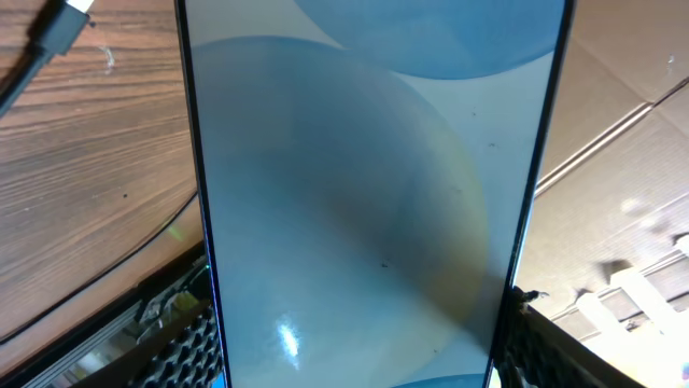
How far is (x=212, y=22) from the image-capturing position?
6.4 centimetres

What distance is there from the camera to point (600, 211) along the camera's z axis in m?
0.796

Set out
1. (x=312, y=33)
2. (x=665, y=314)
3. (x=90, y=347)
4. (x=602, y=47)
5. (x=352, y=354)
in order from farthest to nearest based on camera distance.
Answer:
1. (x=665, y=314)
2. (x=602, y=47)
3. (x=90, y=347)
4. (x=352, y=354)
5. (x=312, y=33)

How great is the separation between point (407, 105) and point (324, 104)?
16 millimetres

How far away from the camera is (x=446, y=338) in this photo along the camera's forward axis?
9.1cm

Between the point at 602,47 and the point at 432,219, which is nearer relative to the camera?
the point at 432,219

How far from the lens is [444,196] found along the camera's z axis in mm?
77

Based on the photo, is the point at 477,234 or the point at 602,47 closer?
the point at 477,234

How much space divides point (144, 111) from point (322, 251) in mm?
195

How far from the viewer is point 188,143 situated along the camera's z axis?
0.293 metres

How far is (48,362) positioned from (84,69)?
356 millimetres

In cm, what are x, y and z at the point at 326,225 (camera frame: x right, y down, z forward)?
(-0.4, 0.7, 7.9)

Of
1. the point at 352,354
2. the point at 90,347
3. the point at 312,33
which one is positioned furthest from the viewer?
the point at 90,347

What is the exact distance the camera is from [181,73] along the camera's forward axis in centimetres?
22.0

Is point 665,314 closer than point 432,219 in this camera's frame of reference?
No

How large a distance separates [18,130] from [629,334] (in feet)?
3.926

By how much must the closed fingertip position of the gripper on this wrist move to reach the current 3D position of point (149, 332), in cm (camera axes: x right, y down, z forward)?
(-27.0, 15.6, 38.4)

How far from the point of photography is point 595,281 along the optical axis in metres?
0.862

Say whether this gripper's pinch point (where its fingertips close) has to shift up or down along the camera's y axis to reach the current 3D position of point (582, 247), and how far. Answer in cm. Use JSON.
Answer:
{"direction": "down", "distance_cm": 9.4}

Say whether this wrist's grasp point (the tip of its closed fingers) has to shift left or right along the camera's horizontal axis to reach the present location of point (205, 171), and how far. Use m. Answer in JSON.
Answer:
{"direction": "left", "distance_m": 0.029}

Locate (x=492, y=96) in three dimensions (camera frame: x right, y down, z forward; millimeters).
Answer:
(29, -19, 69)

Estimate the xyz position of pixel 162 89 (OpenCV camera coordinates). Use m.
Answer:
(-0.115, -0.065, 0.217)

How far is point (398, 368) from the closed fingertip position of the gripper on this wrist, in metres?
0.020

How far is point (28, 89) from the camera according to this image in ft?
0.490

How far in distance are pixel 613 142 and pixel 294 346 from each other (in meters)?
0.878

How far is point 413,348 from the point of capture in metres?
0.092
